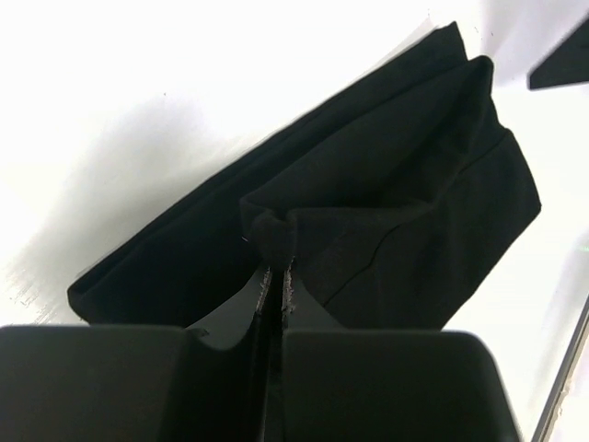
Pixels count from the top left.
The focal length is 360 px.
What's the distance between the spot at pixel (365,298) and the spot at pixel (89,138)? In inches, please. Reply in plain English.
The spot at pixel (365,298) and the spot at pixel (89,138) are 7.1 inches apart.
At what distance from the camera does the spot at pixel (544,202) appear? In inches, please. Reply in plain English.
The camera sees the spot at pixel (544,202) at a depth of 14.4 inches.
Which is nearer in depth, the spot at pixel (365,298) or the spot at pixel (513,332)? Reply in plain English.
Looking at the spot at pixel (365,298) and the spot at pixel (513,332), the camera sits closer to the spot at pixel (365,298).
Please verify whether the lens is less than 9 inches from the spot at pixel (549,44). Answer yes or no.
no
What depth would a depth sensor at the camera report for the spot at pixel (131,143)? In inches, please. Reply in plain English.
The range from the camera to the spot at pixel (131,143) is 6.8 inches.
Is it the spot at pixel (392,42) or the spot at pixel (89,138) that's farther from the camera? Reply in plain English.
Of the spot at pixel (392,42) and the spot at pixel (89,138), the one farther from the camera is the spot at pixel (392,42).
